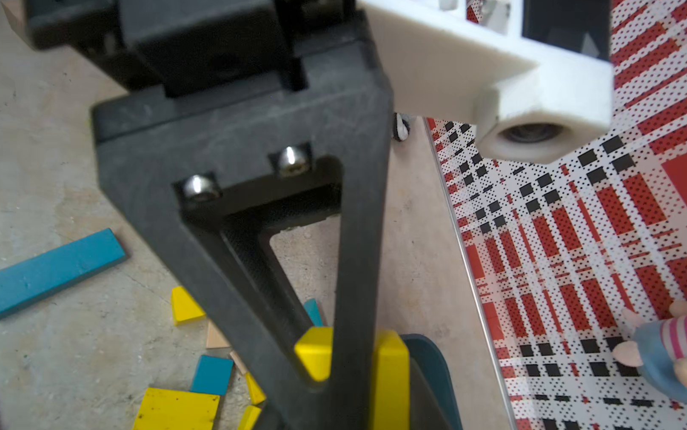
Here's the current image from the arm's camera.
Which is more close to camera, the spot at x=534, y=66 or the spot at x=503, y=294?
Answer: The spot at x=534, y=66.
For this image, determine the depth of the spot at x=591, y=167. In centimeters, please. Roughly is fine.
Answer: 45cm.
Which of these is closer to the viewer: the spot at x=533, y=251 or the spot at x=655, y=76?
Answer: The spot at x=655, y=76.
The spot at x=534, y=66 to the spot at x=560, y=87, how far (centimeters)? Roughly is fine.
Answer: 1cm.
